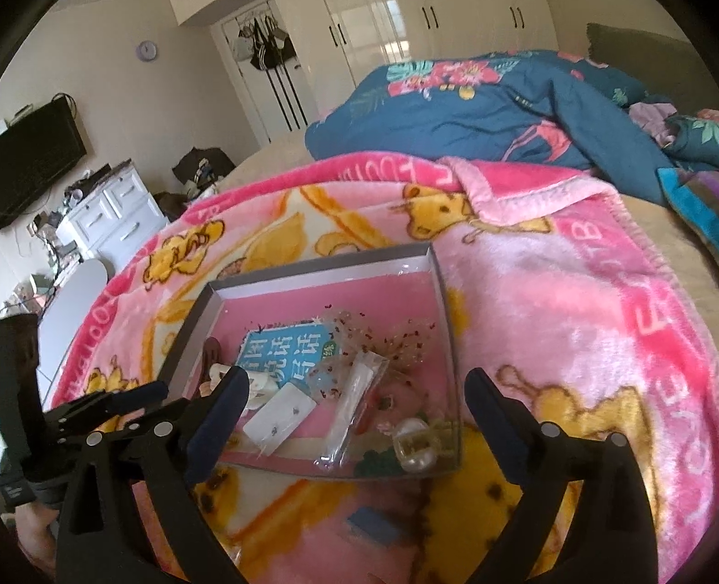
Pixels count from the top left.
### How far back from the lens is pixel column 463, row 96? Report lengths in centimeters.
36.3 centimeters

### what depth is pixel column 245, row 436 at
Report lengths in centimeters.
21.7 centimeters

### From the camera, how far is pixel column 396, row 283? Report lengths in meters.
0.310 meters

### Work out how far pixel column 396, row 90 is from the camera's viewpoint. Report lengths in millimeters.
435 millimeters

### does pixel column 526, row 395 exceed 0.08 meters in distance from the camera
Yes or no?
yes

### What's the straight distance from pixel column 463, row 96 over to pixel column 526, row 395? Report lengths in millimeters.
451 millimeters

